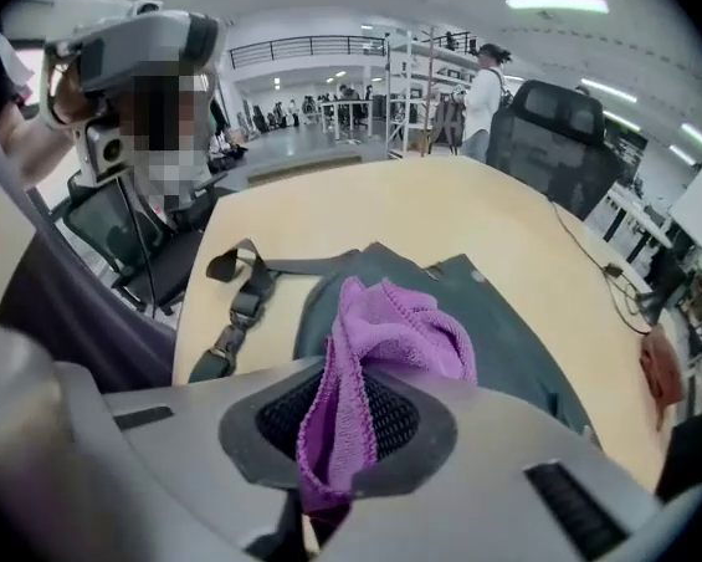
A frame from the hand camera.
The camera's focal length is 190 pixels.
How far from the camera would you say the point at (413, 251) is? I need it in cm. Its depth is about 29 centimetres.
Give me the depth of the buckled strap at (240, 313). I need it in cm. The buckled strap at (240, 313) sits about 21 centimetres away.
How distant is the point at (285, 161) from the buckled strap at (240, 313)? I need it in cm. Roughly 320 centimetres in a straight line.
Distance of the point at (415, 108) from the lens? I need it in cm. Looks like 213 centimetres.
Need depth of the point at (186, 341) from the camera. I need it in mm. Looks like 199 millimetres.
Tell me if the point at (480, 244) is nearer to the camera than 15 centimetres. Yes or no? no
